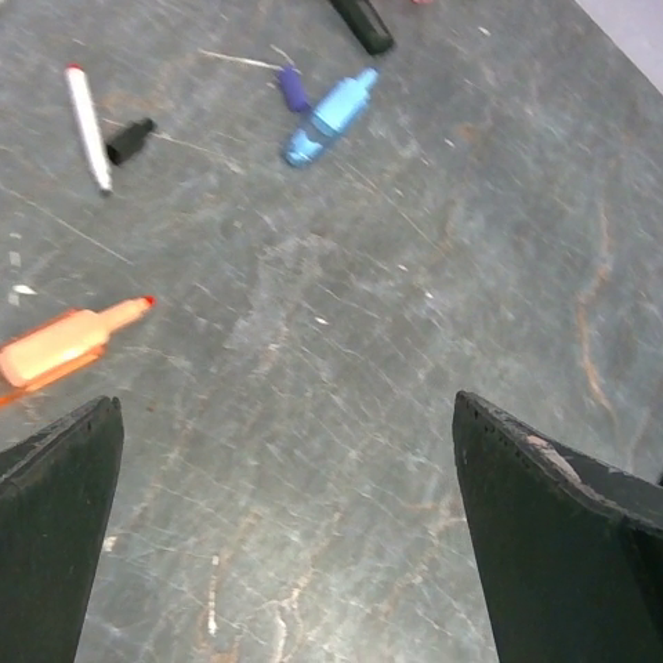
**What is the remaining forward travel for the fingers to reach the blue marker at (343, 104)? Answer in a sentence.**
Along the tool axis, the blue marker at (343, 104) sits beyond the tool tip by 291 mm.

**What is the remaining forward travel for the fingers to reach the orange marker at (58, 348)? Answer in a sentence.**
Along the tool axis, the orange marker at (58, 348) sits beyond the tool tip by 90 mm.

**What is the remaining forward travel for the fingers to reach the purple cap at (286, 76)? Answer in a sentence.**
Along the tool axis, the purple cap at (286, 76) sits beyond the tool tip by 305 mm.

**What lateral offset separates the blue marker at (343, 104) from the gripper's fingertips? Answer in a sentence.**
For the fingers to line up with the blue marker at (343, 104), the hand should shift 37 mm to the right.

